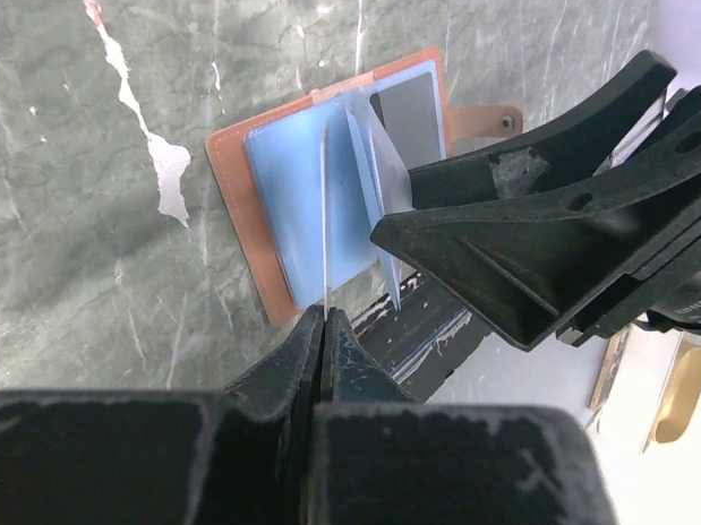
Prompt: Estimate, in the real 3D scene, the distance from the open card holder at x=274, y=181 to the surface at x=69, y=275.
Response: Best guess: 9.4 cm.

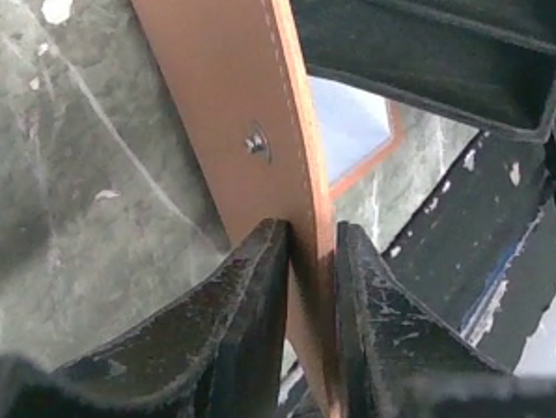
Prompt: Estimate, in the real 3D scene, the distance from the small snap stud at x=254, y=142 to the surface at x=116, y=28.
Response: Best guess: 6.0 cm.

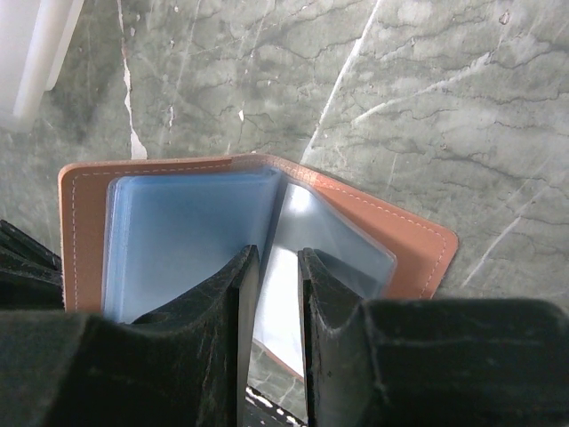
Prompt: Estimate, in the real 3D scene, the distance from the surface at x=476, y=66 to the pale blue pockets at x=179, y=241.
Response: Best guess: 11.3 cm.

